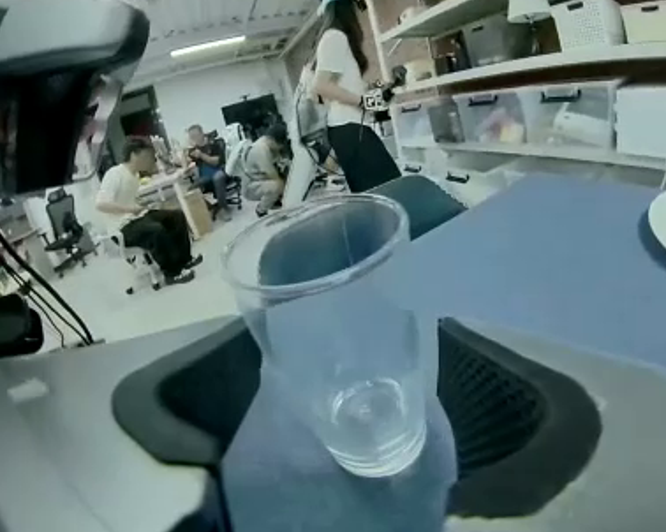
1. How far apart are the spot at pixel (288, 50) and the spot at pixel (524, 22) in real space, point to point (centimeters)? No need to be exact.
The straight-line distance between the spot at pixel (288, 50) and the spot at pixel (524, 22) is 476 cm.
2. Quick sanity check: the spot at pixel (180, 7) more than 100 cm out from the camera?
Yes
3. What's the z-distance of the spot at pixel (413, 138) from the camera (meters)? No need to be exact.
From the lens, the spot at pixel (413, 138) is about 1.75 m away.
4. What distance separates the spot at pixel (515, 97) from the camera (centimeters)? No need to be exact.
Along the camera's viewing axis, the spot at pixel (515, 97) is 89 cm out.
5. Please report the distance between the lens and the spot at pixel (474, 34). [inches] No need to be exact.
The distance from the camera to the spot at pixel (474, 34) is 35 in.
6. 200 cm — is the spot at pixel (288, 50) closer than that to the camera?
No
